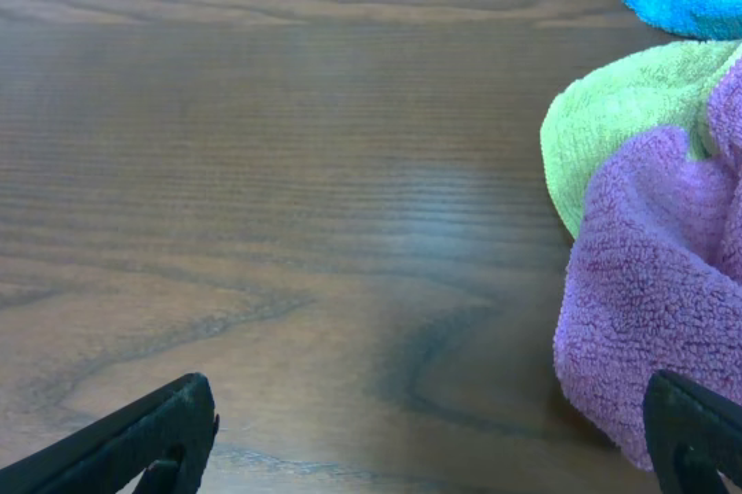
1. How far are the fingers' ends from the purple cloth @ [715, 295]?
about 8.8 cm
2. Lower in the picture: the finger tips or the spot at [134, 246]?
the finger tips
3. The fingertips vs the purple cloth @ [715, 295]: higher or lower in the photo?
lower
